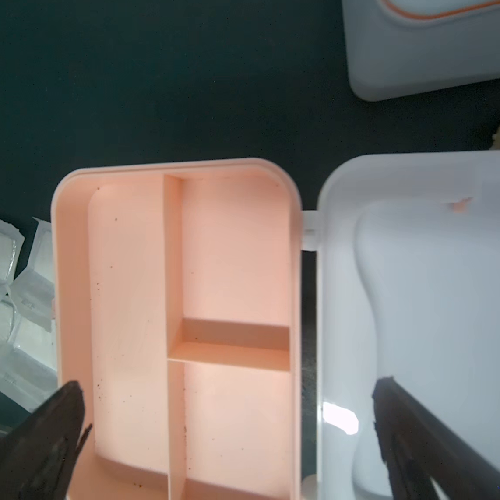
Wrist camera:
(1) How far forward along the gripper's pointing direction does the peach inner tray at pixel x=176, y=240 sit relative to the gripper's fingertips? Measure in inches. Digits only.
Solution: 4.5
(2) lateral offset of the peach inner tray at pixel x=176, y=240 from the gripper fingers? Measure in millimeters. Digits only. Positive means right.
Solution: -32
